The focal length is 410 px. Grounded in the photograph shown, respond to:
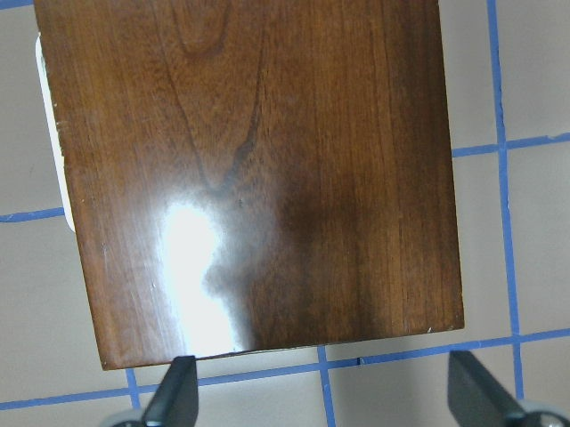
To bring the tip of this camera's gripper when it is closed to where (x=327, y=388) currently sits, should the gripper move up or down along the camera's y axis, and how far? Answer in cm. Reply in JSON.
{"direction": "down", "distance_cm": 16.1}

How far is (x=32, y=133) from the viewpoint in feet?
1.598

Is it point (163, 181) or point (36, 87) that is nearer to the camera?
point (163, 181)

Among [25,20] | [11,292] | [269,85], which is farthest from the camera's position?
[11,292]

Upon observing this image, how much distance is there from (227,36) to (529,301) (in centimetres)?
47.1

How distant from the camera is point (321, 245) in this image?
28.4 cm

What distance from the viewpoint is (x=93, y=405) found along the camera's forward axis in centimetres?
52.4

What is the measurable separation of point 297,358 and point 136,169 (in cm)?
33.7

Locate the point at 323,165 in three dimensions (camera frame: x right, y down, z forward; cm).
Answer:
(2.4, -3.4, 27.7)

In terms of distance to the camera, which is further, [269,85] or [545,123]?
[545,123]

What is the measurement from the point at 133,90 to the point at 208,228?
10.4 cm

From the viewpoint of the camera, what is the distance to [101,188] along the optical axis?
0.279 metres

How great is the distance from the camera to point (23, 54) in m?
0.477

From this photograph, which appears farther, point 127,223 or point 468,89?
point 468,89

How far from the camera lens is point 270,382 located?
0.520 m

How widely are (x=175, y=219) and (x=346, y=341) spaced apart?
146mm

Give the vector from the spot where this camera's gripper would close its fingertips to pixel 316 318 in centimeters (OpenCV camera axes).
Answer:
(0.8, 1.5, 12.9)

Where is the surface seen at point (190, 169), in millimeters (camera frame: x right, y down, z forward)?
(-65, -31, 278)

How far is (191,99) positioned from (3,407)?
0.510 metres

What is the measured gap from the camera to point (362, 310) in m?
0.289

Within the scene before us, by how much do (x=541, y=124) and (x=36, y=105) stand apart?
1.951 ft

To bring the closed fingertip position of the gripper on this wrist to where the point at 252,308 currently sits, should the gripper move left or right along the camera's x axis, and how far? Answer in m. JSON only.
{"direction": "left", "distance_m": 0.037}

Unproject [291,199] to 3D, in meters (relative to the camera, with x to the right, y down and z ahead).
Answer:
(0.003, -0.010, 0.280)

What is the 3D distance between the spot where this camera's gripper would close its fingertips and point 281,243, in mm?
130

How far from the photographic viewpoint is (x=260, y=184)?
0.279 meters

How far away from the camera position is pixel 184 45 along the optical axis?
0.880 feet

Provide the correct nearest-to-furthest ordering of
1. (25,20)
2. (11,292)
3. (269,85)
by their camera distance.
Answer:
1. (269,85)
2. (25,20)
3. (11,292)
